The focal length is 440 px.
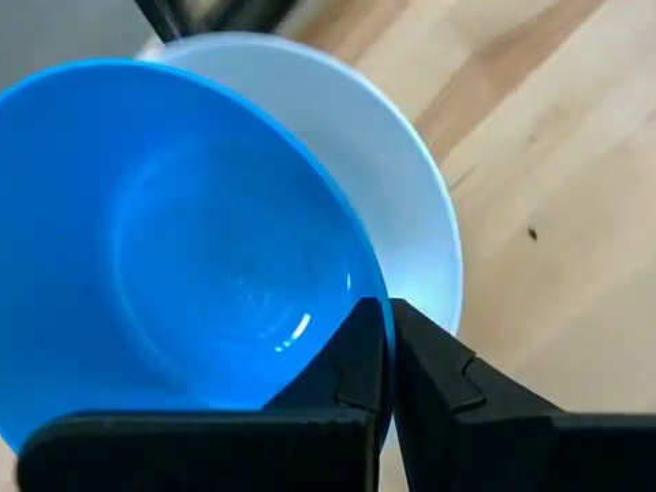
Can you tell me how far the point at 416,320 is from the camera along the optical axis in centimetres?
9.0

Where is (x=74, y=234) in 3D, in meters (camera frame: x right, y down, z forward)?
(-0.077, -0.003, 0.137)

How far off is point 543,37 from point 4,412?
0.229m

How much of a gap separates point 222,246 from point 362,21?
0.129 metres

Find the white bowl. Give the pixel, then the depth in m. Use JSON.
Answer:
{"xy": [416, 192], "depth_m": 0.183}

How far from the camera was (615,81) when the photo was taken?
174 millimetres

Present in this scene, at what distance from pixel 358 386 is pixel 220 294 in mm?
88

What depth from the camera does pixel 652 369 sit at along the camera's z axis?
17.6 cm

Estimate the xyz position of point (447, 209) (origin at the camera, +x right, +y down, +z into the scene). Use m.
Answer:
(0.048, -0.014, 0.176)

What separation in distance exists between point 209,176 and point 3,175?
0.051 meters

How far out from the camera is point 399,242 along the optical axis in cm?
19.1

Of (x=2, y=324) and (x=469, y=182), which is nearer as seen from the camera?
(x=2, y=324)

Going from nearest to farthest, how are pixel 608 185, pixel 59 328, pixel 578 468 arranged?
pixel 578 468 < pixel 59 328 < pixel 608 185

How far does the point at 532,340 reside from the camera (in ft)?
0.621

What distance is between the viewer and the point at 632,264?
0.176m

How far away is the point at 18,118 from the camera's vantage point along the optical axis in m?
0.106

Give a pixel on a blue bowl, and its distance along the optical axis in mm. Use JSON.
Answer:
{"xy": [149, 246], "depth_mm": 144}

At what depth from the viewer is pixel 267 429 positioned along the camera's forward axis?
1.36 inches

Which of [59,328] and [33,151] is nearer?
[33,151]
